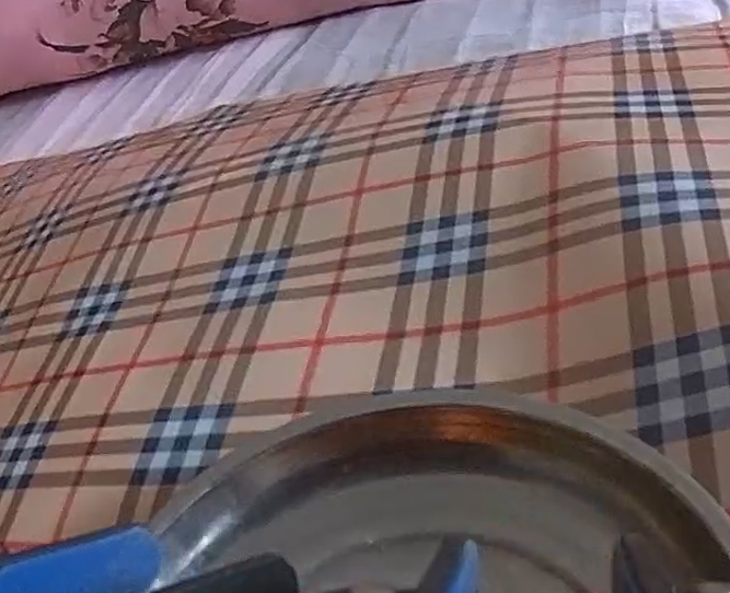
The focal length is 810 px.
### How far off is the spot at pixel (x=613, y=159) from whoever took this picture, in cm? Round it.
It's roughly 35 cm from the lens.

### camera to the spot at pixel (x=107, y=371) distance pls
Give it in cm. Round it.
38 cm from the camera.

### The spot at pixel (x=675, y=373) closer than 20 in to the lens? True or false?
True.

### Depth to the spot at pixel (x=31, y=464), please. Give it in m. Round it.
I'd estimate 0.35 m.

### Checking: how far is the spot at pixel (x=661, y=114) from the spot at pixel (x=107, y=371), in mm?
Somewhere around 298 mm.

